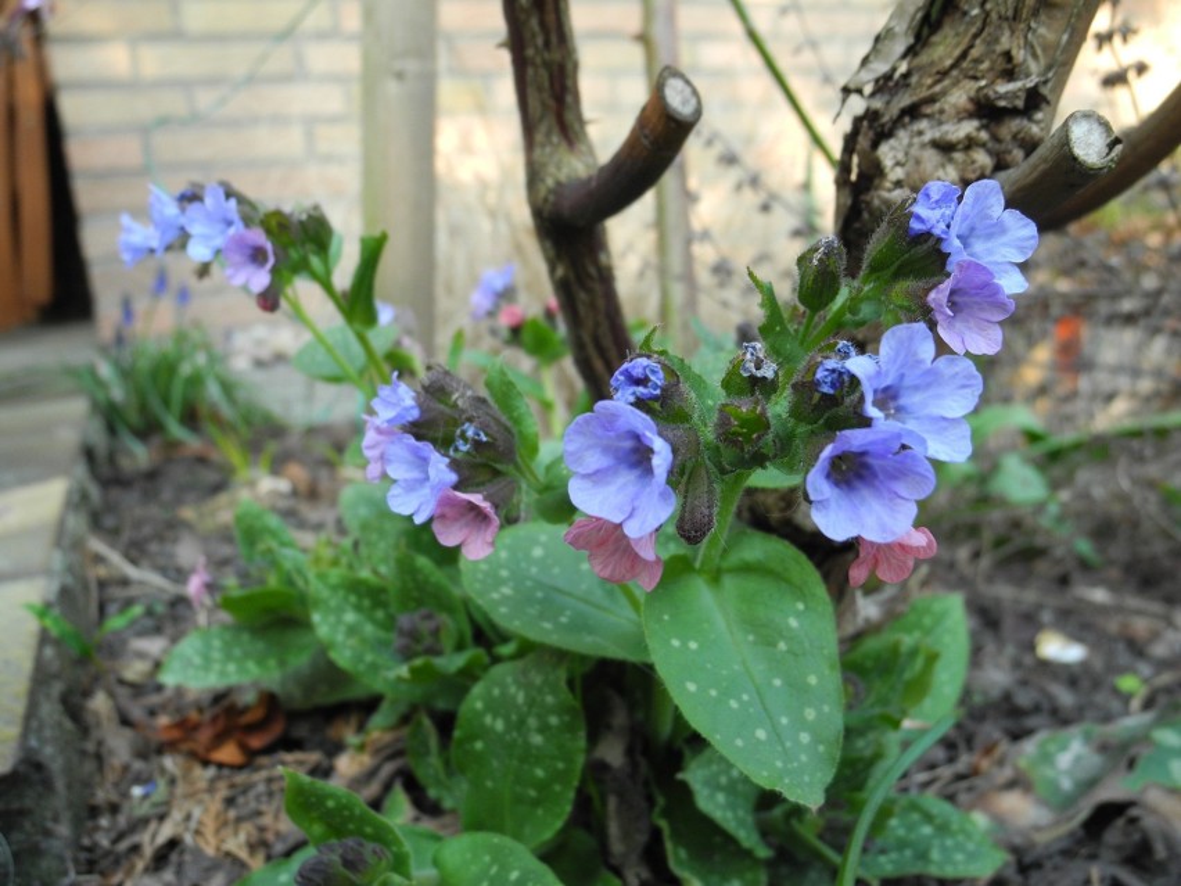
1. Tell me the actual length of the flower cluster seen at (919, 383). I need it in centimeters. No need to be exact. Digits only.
6
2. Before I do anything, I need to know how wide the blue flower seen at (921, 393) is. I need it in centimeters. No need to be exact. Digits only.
2
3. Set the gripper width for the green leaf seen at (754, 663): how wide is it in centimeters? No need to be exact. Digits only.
3
